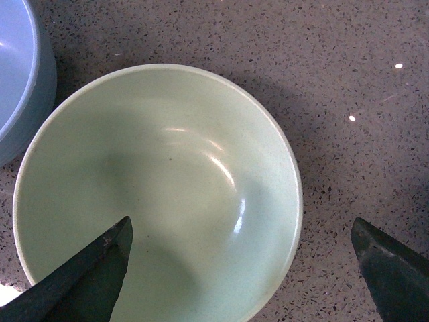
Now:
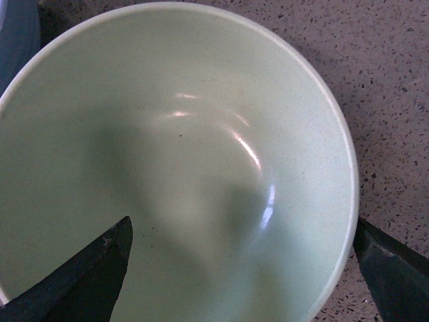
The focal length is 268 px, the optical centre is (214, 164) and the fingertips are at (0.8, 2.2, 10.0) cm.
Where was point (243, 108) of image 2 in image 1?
[220, 137]
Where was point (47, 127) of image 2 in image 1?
[65, 156]
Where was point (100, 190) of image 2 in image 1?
[104, 206]
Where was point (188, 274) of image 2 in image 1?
[178, 274]
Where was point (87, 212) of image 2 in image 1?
[94, 224]
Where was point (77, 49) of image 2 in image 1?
[90, 98]
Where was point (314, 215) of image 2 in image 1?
[275, 221]
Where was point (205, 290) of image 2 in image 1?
[192, 286]
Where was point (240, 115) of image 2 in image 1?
[218, 142]
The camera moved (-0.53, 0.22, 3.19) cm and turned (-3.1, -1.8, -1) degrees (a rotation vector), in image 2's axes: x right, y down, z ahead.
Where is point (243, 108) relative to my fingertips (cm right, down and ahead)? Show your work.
Same point in image 1: (220, 137)
Lens distortion: small
Corrected for the turn = (220, 137) rotated by (3.1, 1.8, 1) degrees = (229, 122)
Parallax in x = 229 - 243 = -14 px
Pixels from centre = 229 - 214 = 15 px
Depth = (focal length · move right - pixels from centre · move ahead) / parallax = (268 · (-0.53) - 15 · 3.19) / (-14) = (-142.04 - 47.85) / (-14) = -189.89 / (-14) = 13.6 cm
Right of the camera = (x - centre x) · depth / focal length = (243 - 214) · 13.6 / 268 = 1.5 cm
Down from the camera = (y - centre y) · depth / focal length = (108 - 164) · 13.6 / 268 = -2.8 cm
Offset = (right, down, depth) - fingertips = (1.5, -2.8, 13.6) - (0.8, 2.2, 10.0) = (0.7, -5.0, 3.6) cm
Between the fingers? no
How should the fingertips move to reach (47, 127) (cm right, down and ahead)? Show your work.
Same point in image 1: (65, 156)
Lens distortion: small
Corrected for the turn = (65, 156) rotated by (3.1, 1.8, 1) degrees = (76, 139)
Parallax in x = 76 - 47 = 29 px
Pixels from centre = 76 - 214 = -138 px
Depth = (focal length · move right - pixels from centre · move ahead) / parallax = (268 · (-0.53) - (-138) · 3.19) / 29 = (-142.04 - (-440.22)) / 29 = 298.18 / 29 = 10.3 cm
Right of the camera = (x - centre x) · depth / focal length = (47 - 214) · 10.3 / 268 = -6.4 cm
Down from the camera = (y - centre y) · depth / focal length = (127 - 164) · 10.3 / 268 = -1.4 cm
Offset = (right, down, depth) - fingertips = (-6.4, -1.4, 10.3) - (0.8, 2.2, 10.0) = (-7.2, -3.6, 0.3) cm
Between the fingers? no
